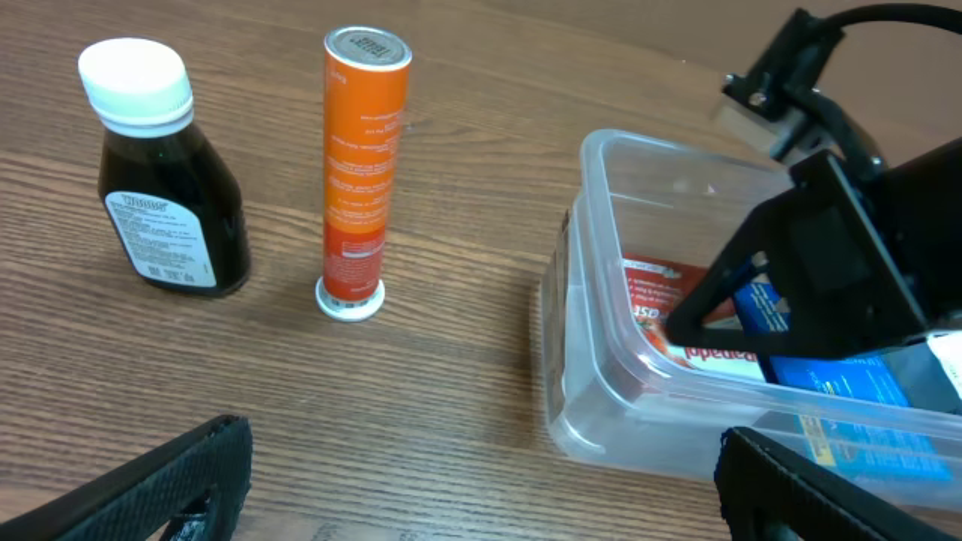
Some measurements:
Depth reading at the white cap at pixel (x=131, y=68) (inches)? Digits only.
6
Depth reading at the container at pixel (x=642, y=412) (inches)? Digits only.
6
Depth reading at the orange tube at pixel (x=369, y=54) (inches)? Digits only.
6
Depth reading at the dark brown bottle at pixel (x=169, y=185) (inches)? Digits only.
7
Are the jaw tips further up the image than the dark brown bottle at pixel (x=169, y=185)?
no
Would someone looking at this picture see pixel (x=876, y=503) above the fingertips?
no
